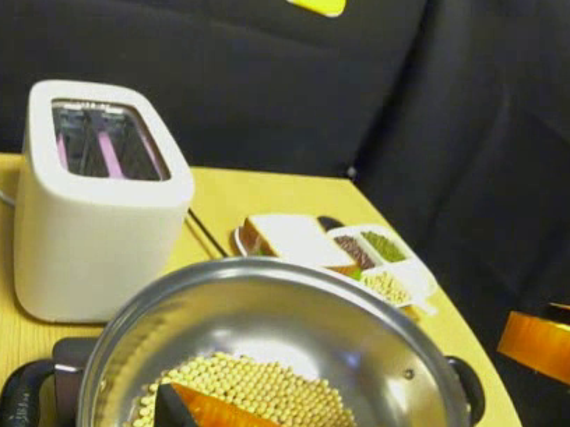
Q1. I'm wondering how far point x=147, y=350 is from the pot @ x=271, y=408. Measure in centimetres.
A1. 11.5 centimetres

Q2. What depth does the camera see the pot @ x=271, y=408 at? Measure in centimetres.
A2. 31.7 centimetres

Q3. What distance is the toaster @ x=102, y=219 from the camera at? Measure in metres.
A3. 0.291 metres

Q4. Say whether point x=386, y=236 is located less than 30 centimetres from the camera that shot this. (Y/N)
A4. N

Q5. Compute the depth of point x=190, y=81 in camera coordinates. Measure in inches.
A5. 29.0 inches

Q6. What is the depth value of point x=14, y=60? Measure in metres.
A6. 0.540 metres

